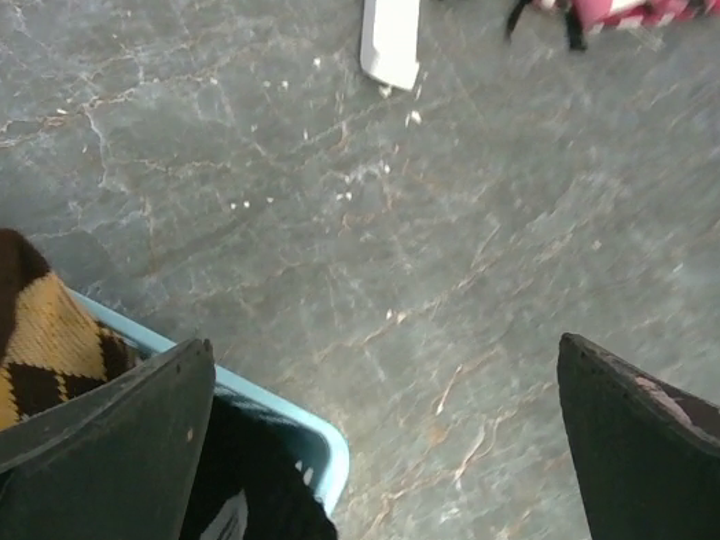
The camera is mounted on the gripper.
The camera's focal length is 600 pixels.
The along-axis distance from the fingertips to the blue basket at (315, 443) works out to 0.025 meters.
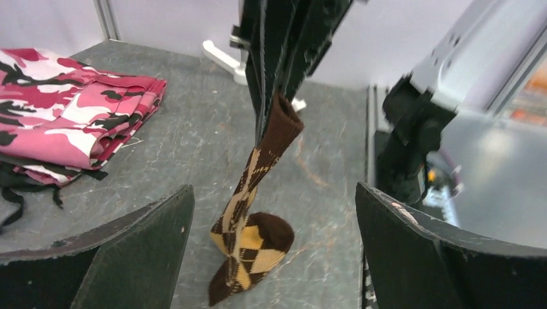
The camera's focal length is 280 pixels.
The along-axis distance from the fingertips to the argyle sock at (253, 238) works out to 0.058 meters.
